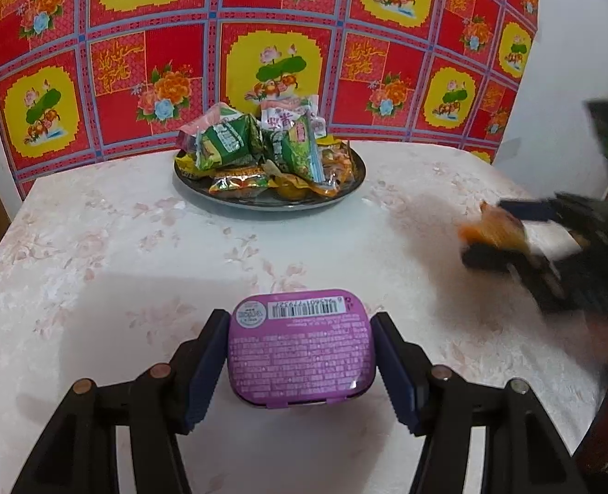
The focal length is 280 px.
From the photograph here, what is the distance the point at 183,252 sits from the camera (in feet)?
0.570

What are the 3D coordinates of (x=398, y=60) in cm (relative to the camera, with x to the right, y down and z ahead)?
(12.9, -25.1, 30.6)

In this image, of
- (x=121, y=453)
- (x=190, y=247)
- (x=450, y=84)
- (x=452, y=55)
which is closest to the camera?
(x=121, y=453)

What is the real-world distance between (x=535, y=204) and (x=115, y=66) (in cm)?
42.4

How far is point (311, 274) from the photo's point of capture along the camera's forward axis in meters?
0.175

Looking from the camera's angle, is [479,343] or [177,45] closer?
[479,343]

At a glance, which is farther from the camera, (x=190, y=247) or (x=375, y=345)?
(x=190, y=247)

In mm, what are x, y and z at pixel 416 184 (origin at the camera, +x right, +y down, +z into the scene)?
(121, -67, 281)

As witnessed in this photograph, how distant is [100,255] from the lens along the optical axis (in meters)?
0.159

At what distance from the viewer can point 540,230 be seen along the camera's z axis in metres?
0.242

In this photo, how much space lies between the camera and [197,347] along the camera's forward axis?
9.0cm

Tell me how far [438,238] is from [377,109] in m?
0.230

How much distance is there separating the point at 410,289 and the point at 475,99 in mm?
427

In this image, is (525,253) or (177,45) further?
(177,45)

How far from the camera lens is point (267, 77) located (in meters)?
0.280

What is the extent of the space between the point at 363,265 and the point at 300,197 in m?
0.068

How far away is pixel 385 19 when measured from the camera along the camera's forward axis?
257 millimetres

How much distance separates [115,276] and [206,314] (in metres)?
0.069

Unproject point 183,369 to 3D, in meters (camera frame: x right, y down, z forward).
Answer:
(-0.038, 0.039, 0.078)

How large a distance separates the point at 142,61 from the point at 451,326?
1.198 feet

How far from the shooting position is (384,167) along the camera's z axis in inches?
11.85

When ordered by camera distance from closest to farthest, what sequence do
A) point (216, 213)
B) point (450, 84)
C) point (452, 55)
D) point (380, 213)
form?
point (216, 213) → point (380, 213) → point (452, 55) → point (450, 84)

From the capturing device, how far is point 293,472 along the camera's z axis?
0.296 ft
